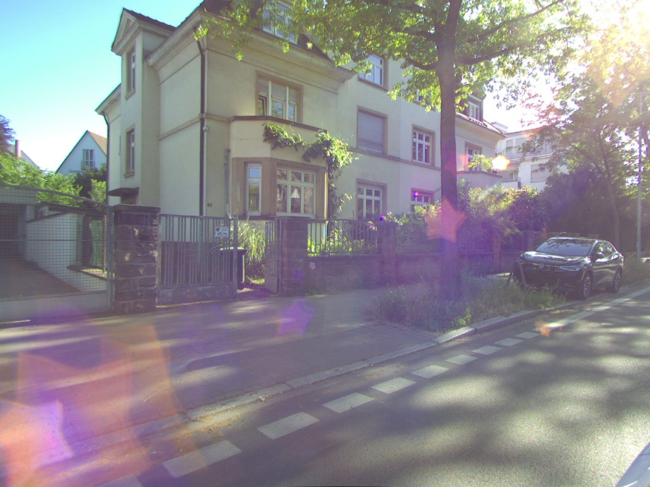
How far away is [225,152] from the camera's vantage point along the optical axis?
13657 mm

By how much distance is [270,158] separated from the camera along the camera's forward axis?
527 inches

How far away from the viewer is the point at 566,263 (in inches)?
407

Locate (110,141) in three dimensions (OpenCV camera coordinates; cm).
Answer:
(-1161, -531, 2229)

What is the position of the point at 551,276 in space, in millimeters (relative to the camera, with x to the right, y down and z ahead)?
(6006, 859, 10488)

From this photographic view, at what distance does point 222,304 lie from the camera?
7.88 metres

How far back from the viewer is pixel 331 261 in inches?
398

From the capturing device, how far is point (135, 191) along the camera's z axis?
648 inches

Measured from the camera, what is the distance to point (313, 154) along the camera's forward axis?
14.3 meters

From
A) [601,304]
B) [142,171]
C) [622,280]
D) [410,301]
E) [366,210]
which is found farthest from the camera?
[366,210]

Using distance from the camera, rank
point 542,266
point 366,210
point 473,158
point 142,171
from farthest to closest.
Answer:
point 473,158, point 366,210, point 142,171, point 542,266

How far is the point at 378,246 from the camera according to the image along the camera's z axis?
37.6 feet

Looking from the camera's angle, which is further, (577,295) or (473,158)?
(473,158)

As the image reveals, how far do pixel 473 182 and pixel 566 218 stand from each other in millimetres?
8147

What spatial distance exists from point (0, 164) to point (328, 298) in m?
27.1

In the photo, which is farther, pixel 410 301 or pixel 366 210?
pixel 366 210

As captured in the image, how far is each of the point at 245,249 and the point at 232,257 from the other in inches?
14.9

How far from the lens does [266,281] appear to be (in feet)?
34.1

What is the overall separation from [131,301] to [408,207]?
15.4 m

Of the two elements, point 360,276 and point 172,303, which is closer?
point 172,303

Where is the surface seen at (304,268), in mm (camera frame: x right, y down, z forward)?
(-481, 566, 9555)

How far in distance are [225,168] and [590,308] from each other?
36.8ft

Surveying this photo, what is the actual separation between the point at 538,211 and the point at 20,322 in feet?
78.8
